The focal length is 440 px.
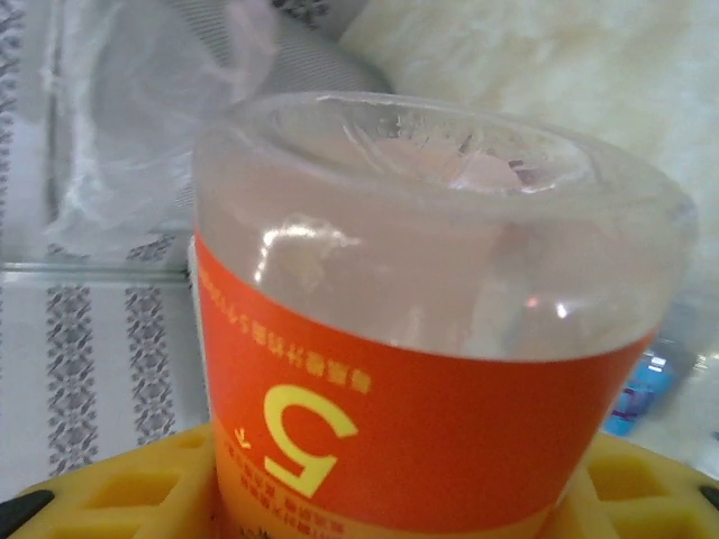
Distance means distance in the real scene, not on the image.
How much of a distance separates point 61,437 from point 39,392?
85 mm

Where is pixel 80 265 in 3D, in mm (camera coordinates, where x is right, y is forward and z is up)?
(-538, 844, 17)

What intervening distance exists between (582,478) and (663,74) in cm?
31.1

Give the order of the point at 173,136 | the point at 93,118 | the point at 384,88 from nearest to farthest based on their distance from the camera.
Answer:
the point at 93,118 < the point at 173,136 < the point at 384,88

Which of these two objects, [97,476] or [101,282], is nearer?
[97,476]

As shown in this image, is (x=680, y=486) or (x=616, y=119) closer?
(x=680, y=486)

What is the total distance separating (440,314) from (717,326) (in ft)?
0.952

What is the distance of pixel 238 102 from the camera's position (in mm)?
303

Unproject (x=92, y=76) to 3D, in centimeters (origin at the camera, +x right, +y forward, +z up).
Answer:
(-15.5, 25.4, 11.5)

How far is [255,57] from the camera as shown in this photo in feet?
1.039

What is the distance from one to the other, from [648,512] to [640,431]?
10.93 inches

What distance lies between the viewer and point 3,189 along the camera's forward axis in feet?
2.049

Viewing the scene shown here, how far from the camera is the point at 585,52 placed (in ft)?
1.034

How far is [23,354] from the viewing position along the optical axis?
29.51 inches

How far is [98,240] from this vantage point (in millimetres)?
348

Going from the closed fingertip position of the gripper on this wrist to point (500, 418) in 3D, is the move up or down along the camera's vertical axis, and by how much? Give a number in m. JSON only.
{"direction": "up", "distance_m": 0.020}

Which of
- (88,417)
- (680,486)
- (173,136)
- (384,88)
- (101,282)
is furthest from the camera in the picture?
(101,282)

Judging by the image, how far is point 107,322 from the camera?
2.800 ft

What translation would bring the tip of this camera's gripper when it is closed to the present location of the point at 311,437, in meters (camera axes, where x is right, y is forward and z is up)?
(-0.006, -0.041, 0.016)

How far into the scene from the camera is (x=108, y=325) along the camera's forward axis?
853 millimetres

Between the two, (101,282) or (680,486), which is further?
(101,282)

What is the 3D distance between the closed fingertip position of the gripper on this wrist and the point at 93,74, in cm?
27.0

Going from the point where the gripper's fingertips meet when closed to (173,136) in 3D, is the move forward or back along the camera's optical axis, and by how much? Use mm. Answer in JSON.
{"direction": "forward", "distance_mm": 195}

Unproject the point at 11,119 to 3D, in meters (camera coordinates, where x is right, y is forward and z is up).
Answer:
(-0.419, 0.527, 0.186)

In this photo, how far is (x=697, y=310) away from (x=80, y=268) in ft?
3.098

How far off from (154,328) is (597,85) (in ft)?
2.869

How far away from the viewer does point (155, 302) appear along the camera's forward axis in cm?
92.8
